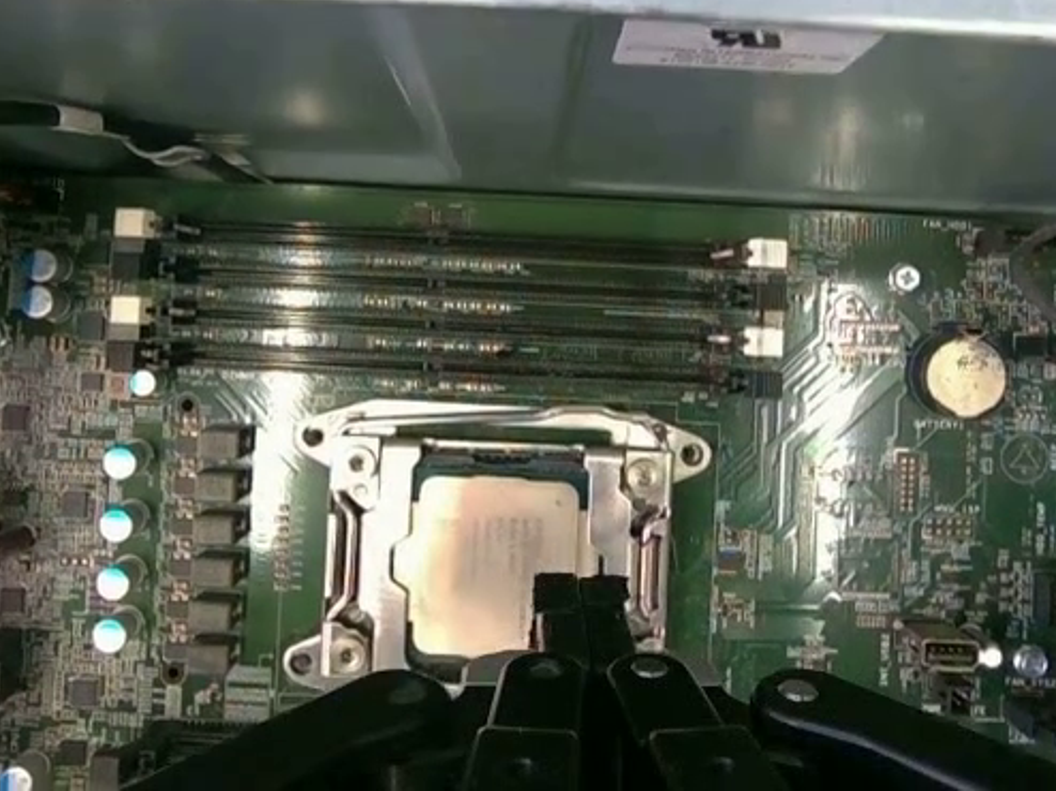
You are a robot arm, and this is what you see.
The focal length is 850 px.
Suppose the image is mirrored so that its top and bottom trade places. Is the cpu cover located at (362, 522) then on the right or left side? left
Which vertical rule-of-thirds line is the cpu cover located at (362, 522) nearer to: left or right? left
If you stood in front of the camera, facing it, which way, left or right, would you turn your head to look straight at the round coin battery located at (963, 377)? left
